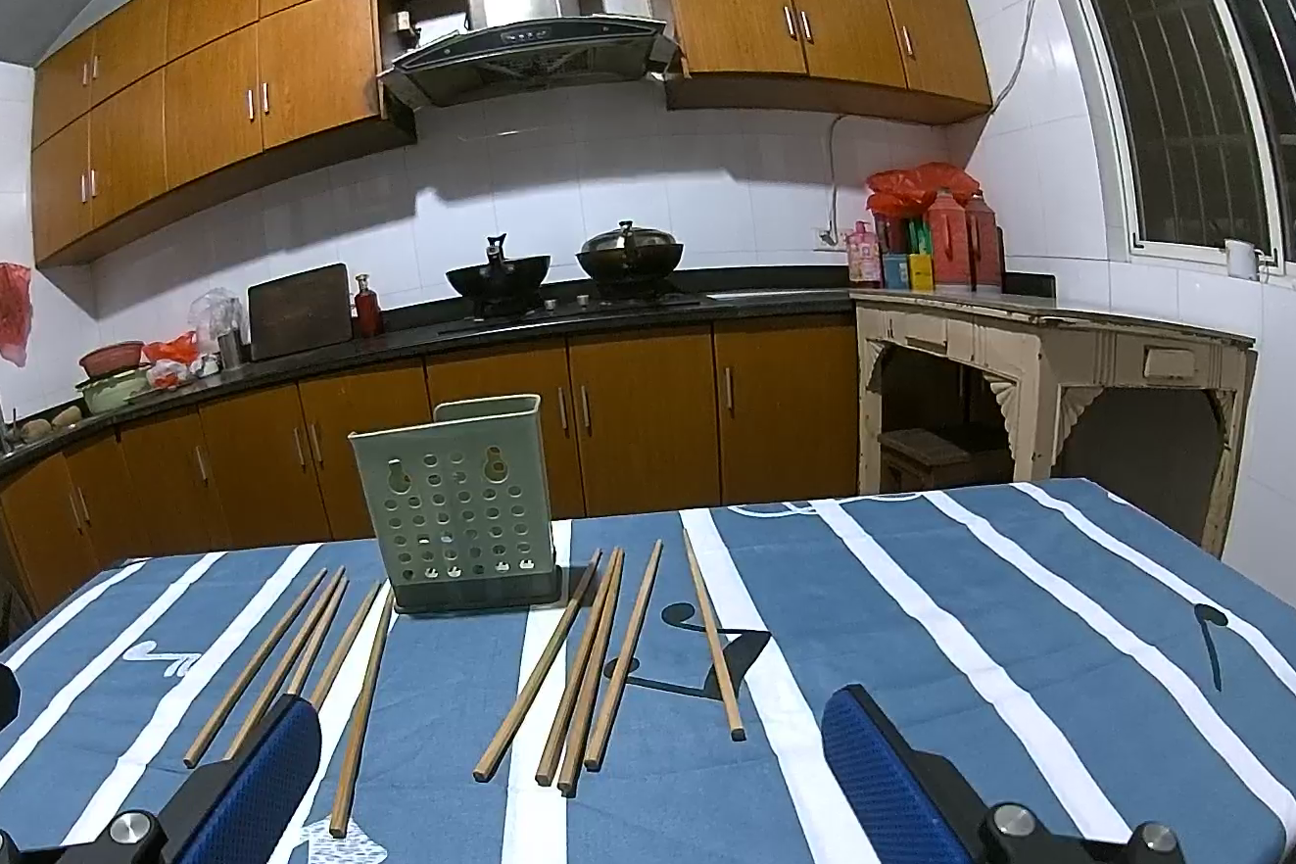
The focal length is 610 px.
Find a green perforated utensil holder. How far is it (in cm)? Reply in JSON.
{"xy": [456, 490], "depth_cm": 41.0}
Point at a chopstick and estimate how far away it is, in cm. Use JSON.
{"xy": [701, 596], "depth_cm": 42.2}
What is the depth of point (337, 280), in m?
1.93
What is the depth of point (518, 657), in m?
0.38
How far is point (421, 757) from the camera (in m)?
0.30
